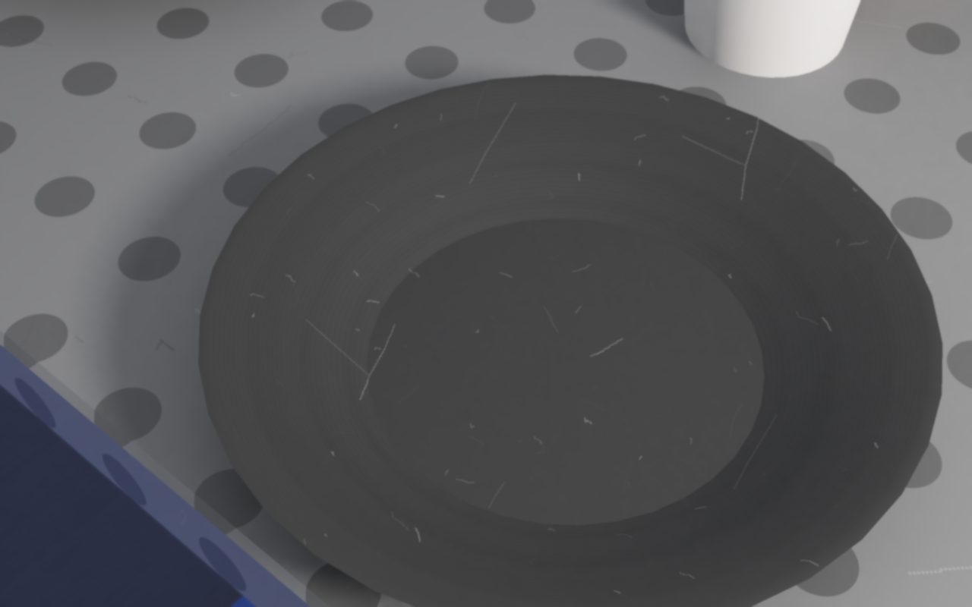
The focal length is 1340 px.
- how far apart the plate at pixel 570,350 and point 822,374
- 0.059 metres or so.
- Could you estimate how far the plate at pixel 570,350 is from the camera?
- About 0.321 metres from the camera.
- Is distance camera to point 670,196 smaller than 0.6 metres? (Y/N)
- Y
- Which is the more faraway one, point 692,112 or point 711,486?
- Point 692,112, it's more distant.
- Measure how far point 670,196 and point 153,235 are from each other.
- 0.136 metres or so.
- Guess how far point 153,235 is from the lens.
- 0.354 metres.
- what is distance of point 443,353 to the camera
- It's about 0.321 metres away.
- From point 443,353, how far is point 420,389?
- Estimated: 0.012 metres.
